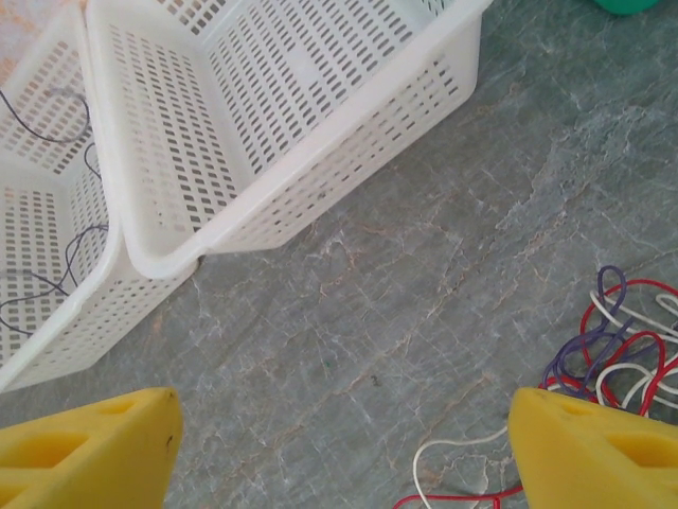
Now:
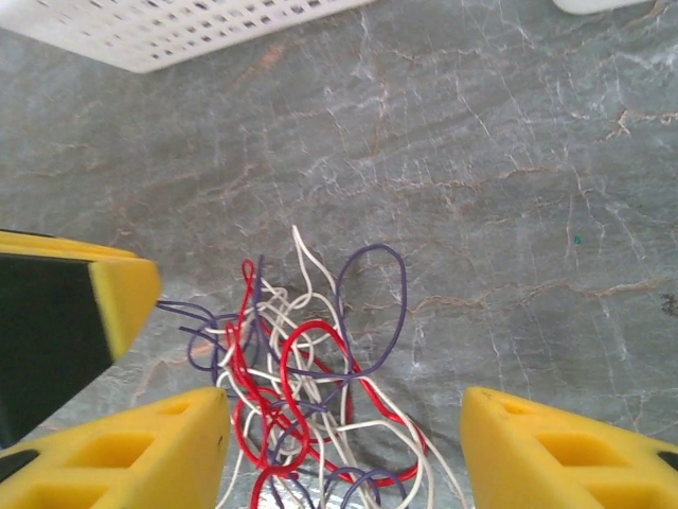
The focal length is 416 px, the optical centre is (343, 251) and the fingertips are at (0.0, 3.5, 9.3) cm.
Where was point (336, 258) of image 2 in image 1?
[227, 434]
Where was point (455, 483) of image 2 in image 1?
out of view
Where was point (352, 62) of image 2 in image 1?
[197, 310]
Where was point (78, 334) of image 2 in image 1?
out of view
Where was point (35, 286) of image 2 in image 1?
out of view
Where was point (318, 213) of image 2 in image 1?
[210, 411]
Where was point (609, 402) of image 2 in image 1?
[373, 451]
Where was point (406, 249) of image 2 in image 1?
[257, 411]
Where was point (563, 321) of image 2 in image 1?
[338, 415]
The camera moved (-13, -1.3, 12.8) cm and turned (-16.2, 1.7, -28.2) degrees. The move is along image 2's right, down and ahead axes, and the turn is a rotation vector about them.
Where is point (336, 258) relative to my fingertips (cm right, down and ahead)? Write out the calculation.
Same point in image 1: (227, 434)
Lens distortion: small
Corrected for the turn = (227, 434) rotated by (16.2, -1.7, 28.2) degrees = (179, 238)
Parallax in x = 179 − 336 = -157 px
Pixels from centre = 179 − 343 = -164 px
Depth = (focal length × move right − pixels from centre × move ahead) ÷ parallax = (416 × (-13) − (-164) × 12.8) ÷ (-157) = (-5408 − (-2099.2)) ÷ (-157) = -3308.8 ÷ (-157) = 21.1 cm
Right of the camera = (x − centre x) × depth ÷ focal length = (336 − 343) × 21.1 ÷ 416 = -0.4 cm
Down from the camera = (y − centre y) × depth ÷ focal length = (258 − 251) × 21.1 ÷ 416 = 0.4 cm
Offset = (right, down, depth) − fingertips = (-0.4, 0.4, 21.1) − (0.0, 3.5, 9.3) = (-0.4, -3.1, 11.8) cm
Is that point where the fingertips would close? no
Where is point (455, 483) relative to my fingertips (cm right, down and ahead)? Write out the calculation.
Same point in image 1: out of view, so can't triangulate
Estimated depth ≈ 16.0 cm
Right of the camera = (x − centre x) × depth ÷ focal length = (455 − 343) × 16.0 ÷ 416 = 4.3 cm
Down from the camera = (y − centre y) × depth ÷ focal length = (483 − 251) × 16.0 ÷ 416 = 8.9 cm
Offset = (right, down, depth) − fingertips = (4.3, 8.9, 16.0) − (0.0, 3.5, 9.3) = (4.3, 5.4, 6.7) cm
Is that point where the fingertips would close? no
